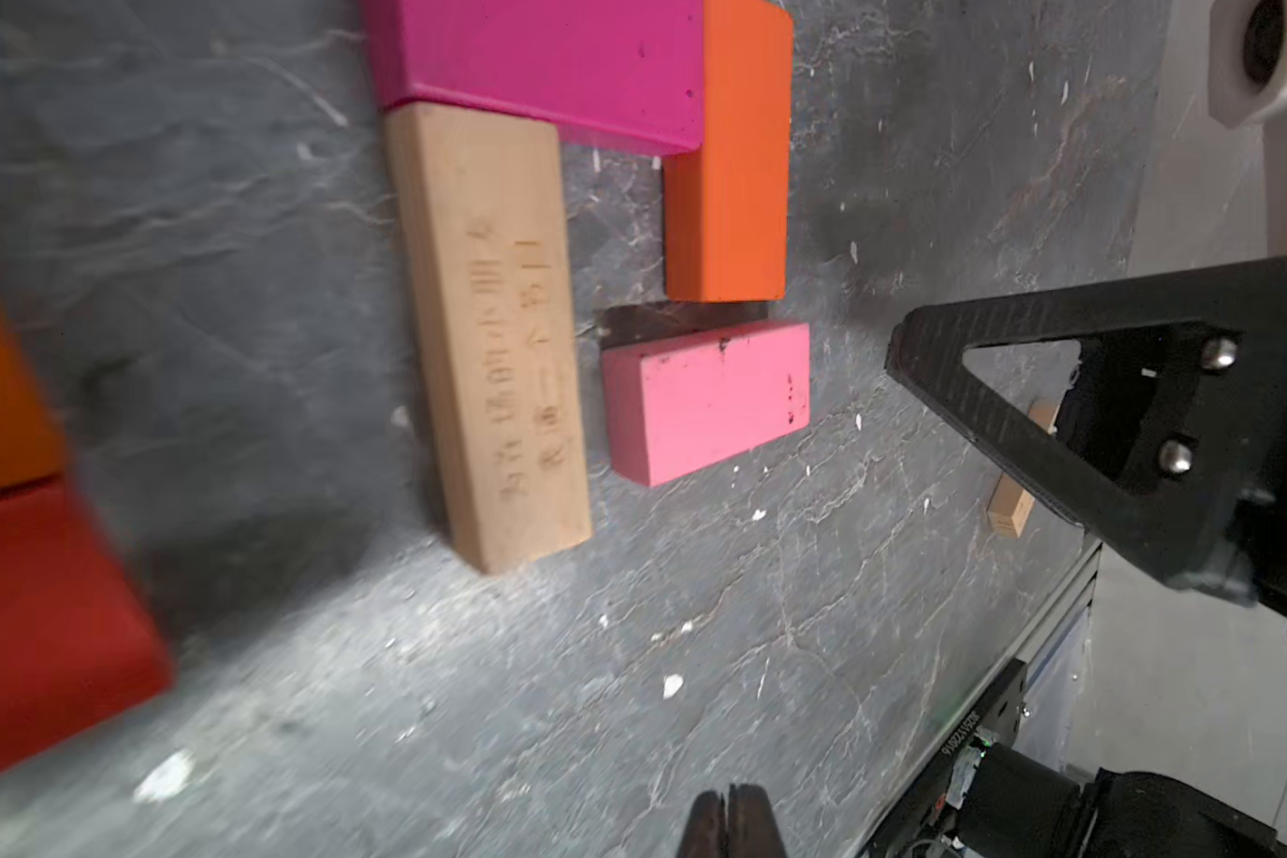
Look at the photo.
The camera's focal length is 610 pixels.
Prompt: Would you mind estimating how wide the light pink brick @ [710, 401] is?
(1) 2.9 cm (2) 1.7 cm
Response: 1

Prompt: Checking: how far is the tan stem @ [494, 340] from the magenta brick @ [541, 53]?
(1) 4.4 cm (2) 2.4 cm
Response: 1

